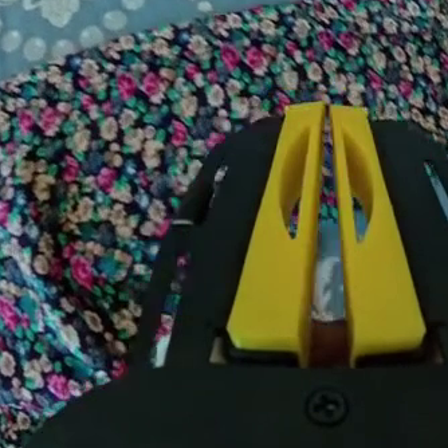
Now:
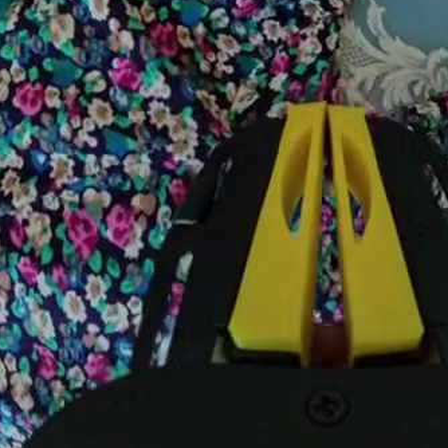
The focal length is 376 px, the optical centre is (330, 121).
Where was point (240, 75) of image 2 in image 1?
hidden
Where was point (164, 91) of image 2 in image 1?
hidden
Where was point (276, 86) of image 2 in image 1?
hidden
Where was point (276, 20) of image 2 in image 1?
hidden
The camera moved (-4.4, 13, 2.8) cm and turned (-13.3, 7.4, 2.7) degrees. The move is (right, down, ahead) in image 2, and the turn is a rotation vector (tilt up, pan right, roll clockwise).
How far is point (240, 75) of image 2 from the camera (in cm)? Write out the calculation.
Match in image 1: hidden, so can't triangulate
Estimated depth: about 17.3 cm
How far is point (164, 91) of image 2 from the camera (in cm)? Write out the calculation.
Match in image 1: hidden, so can't triangulate
Estimated depth: about 15.2 cm
